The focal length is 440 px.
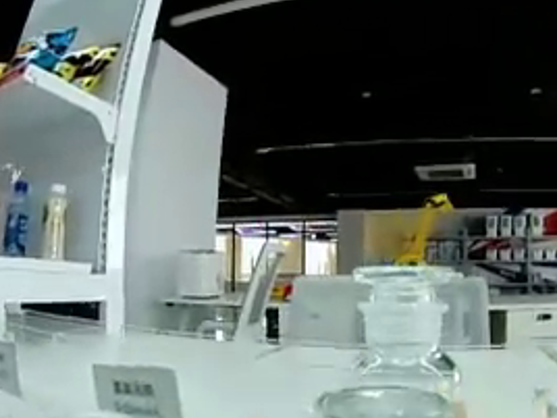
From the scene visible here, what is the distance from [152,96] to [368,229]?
12.400 feet

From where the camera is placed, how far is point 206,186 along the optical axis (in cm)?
353.0

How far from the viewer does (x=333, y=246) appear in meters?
5.80

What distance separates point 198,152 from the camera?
3466 millimetres

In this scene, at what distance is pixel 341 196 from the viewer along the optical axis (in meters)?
6.07

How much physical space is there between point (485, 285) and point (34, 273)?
3.084ft

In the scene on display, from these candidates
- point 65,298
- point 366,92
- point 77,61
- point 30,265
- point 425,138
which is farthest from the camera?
point 425,138

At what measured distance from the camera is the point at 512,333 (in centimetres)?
185.0

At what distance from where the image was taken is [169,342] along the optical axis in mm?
936

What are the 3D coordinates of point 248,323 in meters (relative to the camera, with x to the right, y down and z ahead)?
(-0.111, 0.386, 1.473)

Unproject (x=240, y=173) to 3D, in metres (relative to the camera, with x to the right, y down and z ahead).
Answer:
(-0.498, -0.450, 5.615)

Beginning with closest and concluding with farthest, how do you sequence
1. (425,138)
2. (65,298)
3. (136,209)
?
(65,298) → (136,209) → (425,138)

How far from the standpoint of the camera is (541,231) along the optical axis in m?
4.88

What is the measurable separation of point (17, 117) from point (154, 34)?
2642 mm

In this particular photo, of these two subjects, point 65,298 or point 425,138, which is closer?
point 65,298

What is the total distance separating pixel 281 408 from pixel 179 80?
3.15 m

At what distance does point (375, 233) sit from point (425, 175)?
109.6cm

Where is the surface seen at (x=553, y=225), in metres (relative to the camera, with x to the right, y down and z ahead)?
(3.483, 0.172, 4.822)

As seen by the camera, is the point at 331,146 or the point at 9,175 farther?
the point at 331,146

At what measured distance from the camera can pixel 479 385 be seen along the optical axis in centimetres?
51.6

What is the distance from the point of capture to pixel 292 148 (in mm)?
5116

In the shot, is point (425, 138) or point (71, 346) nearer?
point (71, 346)

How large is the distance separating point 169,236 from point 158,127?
2.479 feet
